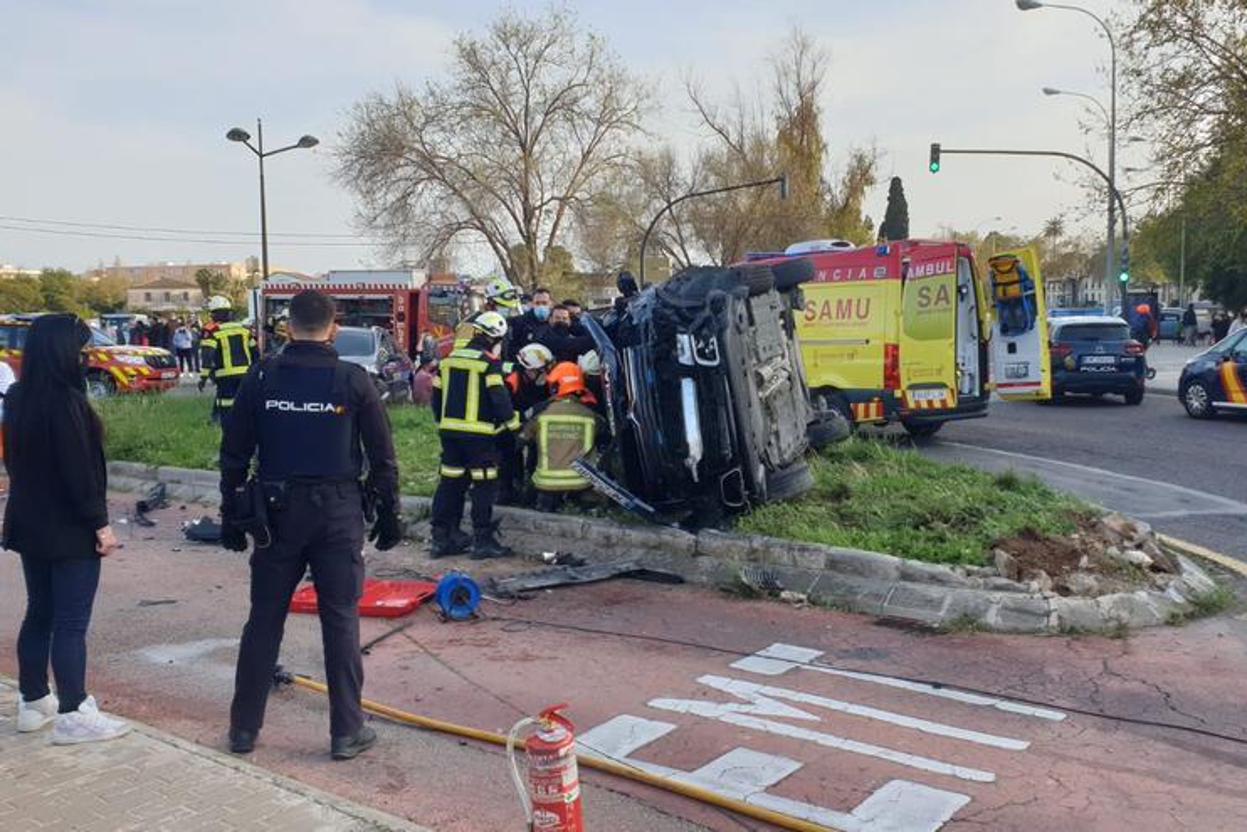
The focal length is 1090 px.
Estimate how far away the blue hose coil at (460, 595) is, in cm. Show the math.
Edge pixels: (433, 596), (482, 596)
Physical size ≈ 28.6 cm
Size in pixels = 482 − 433 = 49 px
Depth = focal length × physical size / size in pixels = 1090 × 28.6 / 49 = 636.2 cm
